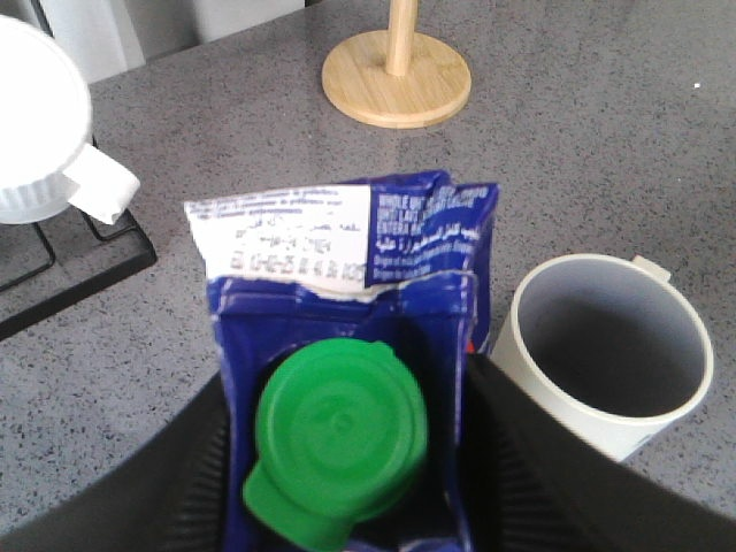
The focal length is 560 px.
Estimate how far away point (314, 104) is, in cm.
49.5
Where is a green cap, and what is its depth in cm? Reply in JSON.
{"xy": [339, 443], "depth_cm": 8.8}
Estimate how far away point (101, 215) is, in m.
0.329
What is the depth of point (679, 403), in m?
0.230
